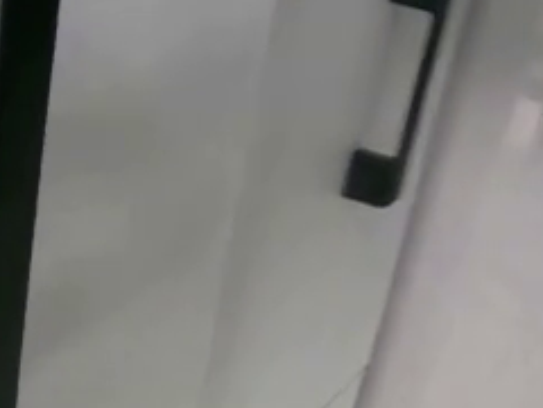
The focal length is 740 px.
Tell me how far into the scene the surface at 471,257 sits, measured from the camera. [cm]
Roughly 48.8 centimeters.
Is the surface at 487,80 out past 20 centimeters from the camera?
Yes.
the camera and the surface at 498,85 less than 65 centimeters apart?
Yes.
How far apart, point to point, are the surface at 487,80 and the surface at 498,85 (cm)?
Somewhere around 0.7 centimeters.
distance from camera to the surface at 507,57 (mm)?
The surface at 507,57 sits about 459 millimeters away.
